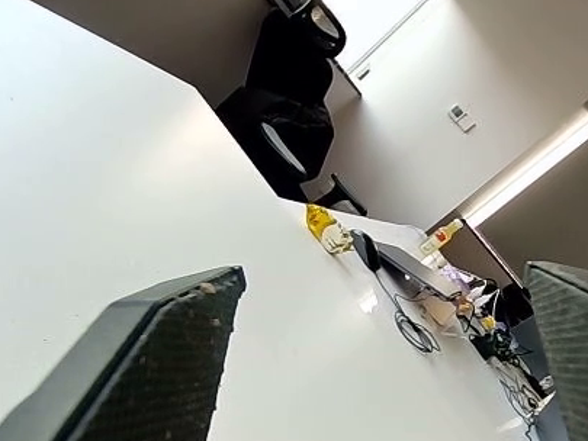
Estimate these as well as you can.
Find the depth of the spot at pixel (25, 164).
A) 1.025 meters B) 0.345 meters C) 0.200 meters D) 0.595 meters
B) 0.345 meters
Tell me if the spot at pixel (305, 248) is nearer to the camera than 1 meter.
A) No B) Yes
B) Yes
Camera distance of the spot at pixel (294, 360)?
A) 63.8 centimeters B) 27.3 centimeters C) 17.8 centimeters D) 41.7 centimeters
D) 41.7 centimeters
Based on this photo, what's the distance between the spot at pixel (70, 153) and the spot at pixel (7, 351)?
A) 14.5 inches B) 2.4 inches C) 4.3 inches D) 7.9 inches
D) 7.9 inches
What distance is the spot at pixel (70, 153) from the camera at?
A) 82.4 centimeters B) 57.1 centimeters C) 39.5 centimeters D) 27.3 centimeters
C) 39.5 centimeters
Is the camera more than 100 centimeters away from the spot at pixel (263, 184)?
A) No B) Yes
A) No
